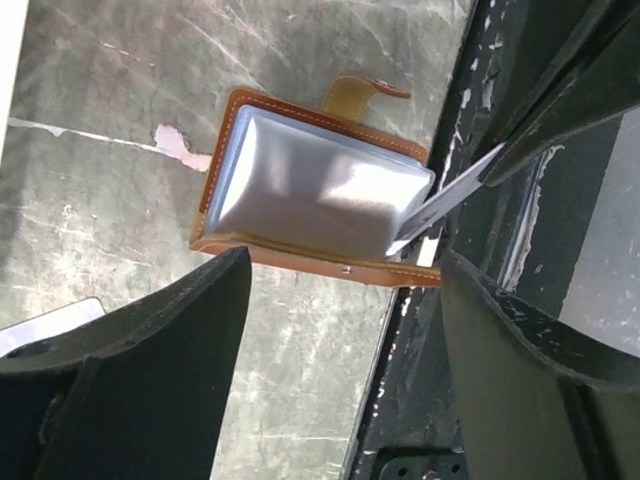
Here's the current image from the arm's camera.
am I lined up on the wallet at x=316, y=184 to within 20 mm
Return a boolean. false
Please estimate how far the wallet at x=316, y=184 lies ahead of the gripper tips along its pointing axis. around 7.0 cm
